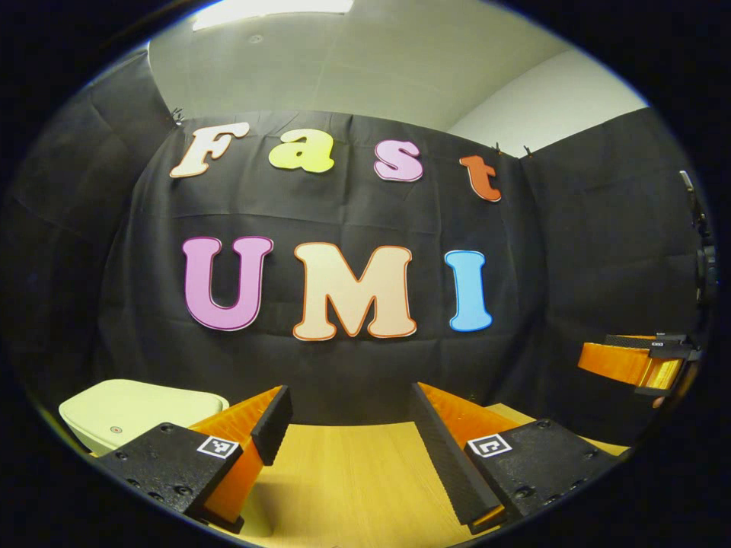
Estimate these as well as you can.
What distance is the spot at pixel (386, 234) from the camera at? Give it in cm.
Answer: 73.2 centimeters.
Determine whether the spot at pixel (378, 398) or the spot at pixel (355, 206) is closer to the camera.
Answer: The spot at pixel (378, 398).
Please tell me the depth of the spot at pixel (547, 187) as seen from the camera. Give it in cm.
Answer: 79.5 centimeters.
Tell me which of the spot at pixel (496, 227) and the spot at pixel (309, 277) sits nearer to the lens.
Answer: The spot at pixel (309, 277).
